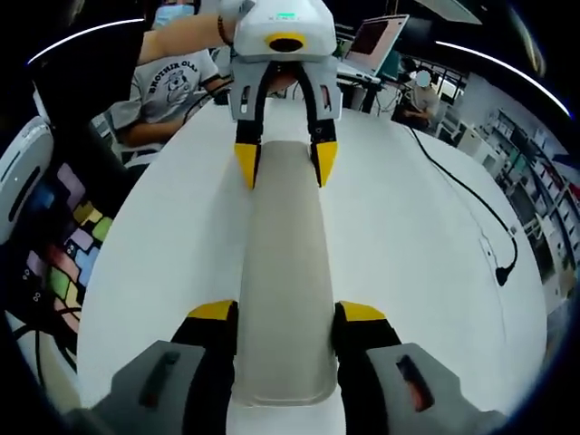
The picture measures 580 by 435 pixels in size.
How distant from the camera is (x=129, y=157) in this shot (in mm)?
459

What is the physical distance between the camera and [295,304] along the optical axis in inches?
3.73

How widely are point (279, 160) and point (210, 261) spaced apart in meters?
0.112

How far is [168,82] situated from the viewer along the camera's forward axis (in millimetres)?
449

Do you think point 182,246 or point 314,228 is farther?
point 182,246

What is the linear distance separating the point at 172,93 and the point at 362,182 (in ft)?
2.291

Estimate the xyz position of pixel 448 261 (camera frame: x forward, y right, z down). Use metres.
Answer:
(0.181, 0.211, 0.058)

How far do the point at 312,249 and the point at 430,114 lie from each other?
2.553 m

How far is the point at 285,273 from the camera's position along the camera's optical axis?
10.6 centimetres

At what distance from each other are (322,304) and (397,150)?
0.384 m

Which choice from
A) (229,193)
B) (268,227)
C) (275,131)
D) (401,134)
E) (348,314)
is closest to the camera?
(348,314)

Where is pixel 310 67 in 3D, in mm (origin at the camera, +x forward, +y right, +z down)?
(133, 20, -135)

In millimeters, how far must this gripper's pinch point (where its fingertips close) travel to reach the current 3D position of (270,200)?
74

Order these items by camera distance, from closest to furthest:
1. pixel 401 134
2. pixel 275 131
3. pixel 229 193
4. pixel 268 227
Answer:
pixel 268 227 < pixel 229 193 < pixel 275 131 < pixel 401 134

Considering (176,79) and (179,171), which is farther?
(176,79)

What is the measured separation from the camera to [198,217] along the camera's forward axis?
0.609ft

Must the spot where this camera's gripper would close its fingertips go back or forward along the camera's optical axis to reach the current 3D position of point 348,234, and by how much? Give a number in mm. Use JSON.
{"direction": "forward", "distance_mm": 66}

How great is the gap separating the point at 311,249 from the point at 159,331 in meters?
0.141

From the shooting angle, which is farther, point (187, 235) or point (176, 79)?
point (176, 79)

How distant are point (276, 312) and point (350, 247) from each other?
0.379ft

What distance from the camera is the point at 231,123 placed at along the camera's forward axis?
33.3cm

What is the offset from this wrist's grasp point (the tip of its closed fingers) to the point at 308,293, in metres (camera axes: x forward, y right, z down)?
(-0.028, 0.000, -0.013)

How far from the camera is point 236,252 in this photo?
0.167 metres

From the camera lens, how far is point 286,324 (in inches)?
3.43

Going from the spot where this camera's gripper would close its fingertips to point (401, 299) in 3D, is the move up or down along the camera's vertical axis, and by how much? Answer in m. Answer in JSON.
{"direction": "down", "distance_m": 0.024}

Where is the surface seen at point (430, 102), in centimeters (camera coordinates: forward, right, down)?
(146.9, 168.4, -135.2)

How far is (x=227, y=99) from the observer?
394 millimetres
